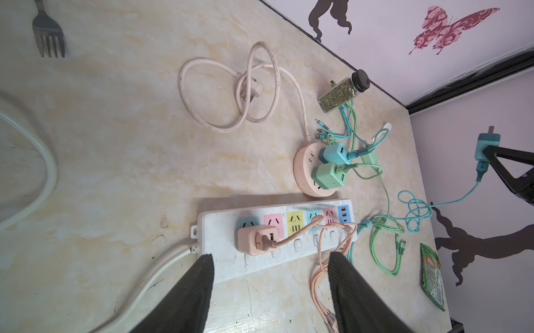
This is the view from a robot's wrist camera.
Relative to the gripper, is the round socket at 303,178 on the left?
no
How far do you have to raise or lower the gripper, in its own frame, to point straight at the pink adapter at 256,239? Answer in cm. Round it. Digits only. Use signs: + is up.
-8
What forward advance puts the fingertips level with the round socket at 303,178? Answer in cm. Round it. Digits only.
23
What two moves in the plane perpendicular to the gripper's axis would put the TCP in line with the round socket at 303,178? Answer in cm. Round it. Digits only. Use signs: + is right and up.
(6, -10)
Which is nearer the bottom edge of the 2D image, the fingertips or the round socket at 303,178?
the fingertips
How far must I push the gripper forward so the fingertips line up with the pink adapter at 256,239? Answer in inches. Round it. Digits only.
3
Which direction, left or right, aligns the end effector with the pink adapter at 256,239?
left
